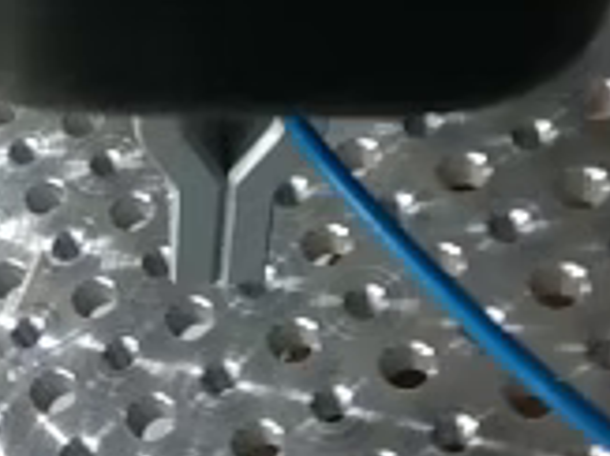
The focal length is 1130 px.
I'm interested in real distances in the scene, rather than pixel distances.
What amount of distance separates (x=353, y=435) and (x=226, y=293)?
3.6 centimetres

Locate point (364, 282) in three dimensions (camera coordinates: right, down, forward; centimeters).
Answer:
(1.0, 1.0, 20.6)

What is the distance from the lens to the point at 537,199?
21.0 centimetres

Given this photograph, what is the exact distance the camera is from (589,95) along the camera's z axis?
0.219 m

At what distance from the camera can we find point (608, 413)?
0.619ft

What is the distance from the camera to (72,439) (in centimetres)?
19.9

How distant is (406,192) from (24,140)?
0.272 ft

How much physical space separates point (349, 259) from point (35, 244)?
6.3 cm

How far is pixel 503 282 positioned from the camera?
0.203m

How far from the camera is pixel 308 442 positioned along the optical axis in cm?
19.2

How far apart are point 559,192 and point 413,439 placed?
0.053 meters

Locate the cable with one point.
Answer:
(529, 375)

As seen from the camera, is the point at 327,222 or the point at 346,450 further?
the point at 327,222

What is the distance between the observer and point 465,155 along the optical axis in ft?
0.711

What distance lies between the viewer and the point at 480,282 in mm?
203

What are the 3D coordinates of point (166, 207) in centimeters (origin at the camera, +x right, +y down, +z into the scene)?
(-2.7, -0.4, 22.2)

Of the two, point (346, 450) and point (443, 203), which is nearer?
point (346, 450)
